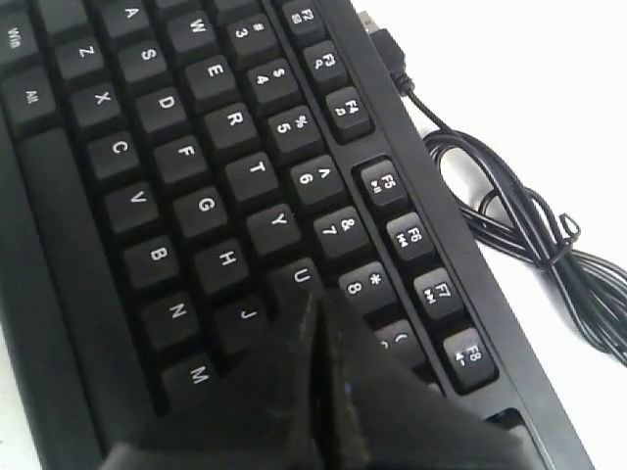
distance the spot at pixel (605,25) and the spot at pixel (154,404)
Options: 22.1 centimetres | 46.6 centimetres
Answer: 22.1 centimetres
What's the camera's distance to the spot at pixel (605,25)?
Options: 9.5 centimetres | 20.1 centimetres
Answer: 20.1 centimetres
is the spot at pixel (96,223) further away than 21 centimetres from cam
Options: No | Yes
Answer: No
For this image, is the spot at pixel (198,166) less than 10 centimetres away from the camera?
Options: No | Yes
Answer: No
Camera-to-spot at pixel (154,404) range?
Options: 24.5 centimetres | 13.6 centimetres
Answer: 13.6 centimetres
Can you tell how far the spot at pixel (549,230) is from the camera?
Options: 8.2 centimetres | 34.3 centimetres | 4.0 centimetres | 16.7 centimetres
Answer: 16.7 centimetres
